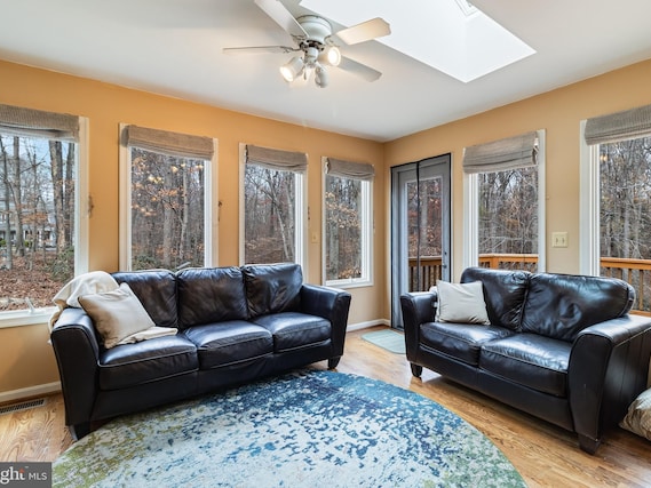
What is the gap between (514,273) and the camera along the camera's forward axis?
9.47ft

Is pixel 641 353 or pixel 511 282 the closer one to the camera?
pixel 641 353

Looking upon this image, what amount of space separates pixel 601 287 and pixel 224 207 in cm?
324

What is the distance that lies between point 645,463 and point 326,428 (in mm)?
1751

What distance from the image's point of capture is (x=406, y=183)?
438 centimetres

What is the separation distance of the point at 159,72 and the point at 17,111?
1.04m

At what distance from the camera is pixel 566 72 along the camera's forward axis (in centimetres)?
261

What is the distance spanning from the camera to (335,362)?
312cm

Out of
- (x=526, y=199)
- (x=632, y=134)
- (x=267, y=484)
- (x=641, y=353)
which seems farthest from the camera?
(x=526, y=199)

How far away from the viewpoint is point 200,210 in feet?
11.3

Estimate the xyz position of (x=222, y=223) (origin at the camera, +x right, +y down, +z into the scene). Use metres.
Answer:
(-1.03, -0.21, 3.50)

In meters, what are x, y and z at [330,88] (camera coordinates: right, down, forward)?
(0.04, -1.36, 3.00)

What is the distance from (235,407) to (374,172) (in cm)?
324

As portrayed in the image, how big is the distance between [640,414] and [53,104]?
4579 millimetres

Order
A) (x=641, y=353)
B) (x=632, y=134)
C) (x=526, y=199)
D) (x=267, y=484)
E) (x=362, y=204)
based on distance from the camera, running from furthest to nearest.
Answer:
(x=362, y=204) > (x=526, y=199) > (x=632, y=134) > (x=641, y=353) > (x=267, y=484)

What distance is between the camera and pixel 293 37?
1989 mm

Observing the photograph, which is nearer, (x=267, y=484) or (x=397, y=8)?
(x=267, y=484)

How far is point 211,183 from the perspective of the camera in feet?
11.3

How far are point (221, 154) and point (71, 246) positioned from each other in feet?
4.92

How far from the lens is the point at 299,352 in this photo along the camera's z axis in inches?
113

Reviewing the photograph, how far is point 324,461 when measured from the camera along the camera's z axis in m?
1.83

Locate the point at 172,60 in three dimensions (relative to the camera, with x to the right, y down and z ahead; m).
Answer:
(-1.12, -1.35, 2.57)

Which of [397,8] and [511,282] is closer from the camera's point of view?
[397,8]
